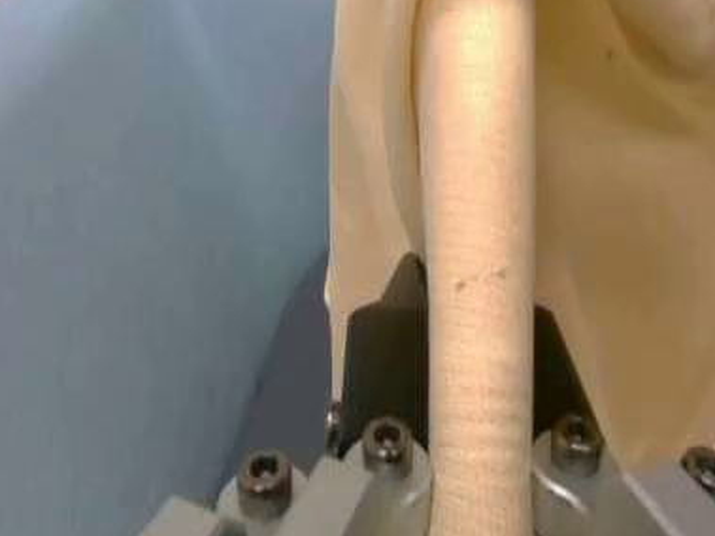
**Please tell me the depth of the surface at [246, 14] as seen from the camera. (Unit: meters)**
That's 0.690 m.

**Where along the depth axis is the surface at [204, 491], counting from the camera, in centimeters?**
Roughly 66.5 cm.

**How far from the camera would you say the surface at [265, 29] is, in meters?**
Its depth is about 0.691 m.

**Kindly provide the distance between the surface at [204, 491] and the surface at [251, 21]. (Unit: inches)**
roughly 15.4 in

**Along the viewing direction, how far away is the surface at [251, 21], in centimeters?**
69.1 cm from the camera.

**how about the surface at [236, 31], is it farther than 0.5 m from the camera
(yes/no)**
Yes.

